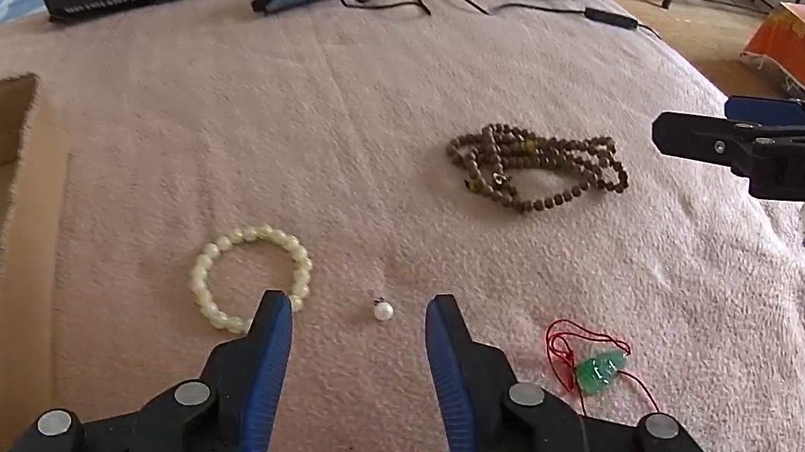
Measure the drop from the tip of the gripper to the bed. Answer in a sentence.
The fingertips are 2.8 inches off the bed.
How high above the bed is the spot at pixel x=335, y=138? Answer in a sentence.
Relative to the bed, the height of the spot at pixel x=335, y=138 is 0.0 inches.
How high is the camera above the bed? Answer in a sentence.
The camera is 7.5 inches above the bed.
